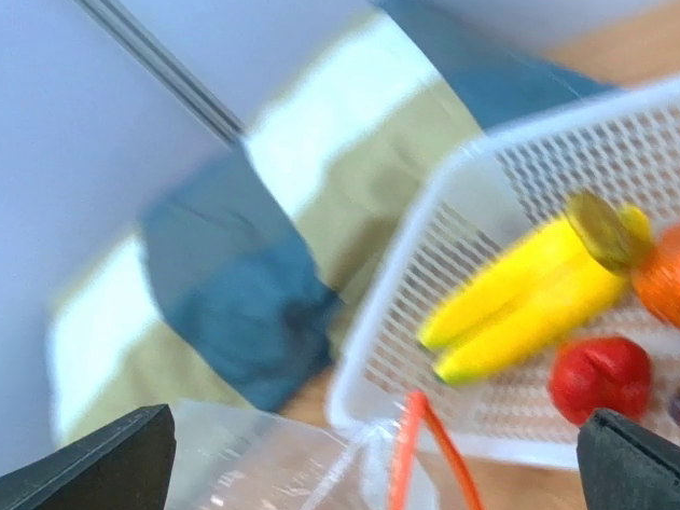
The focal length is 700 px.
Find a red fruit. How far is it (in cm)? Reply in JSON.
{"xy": [600, 372], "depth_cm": 41.5}
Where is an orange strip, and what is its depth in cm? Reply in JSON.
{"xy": [418, 415], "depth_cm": 36.1}
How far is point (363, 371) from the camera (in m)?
0.476
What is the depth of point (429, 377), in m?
0.504
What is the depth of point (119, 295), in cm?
74.2
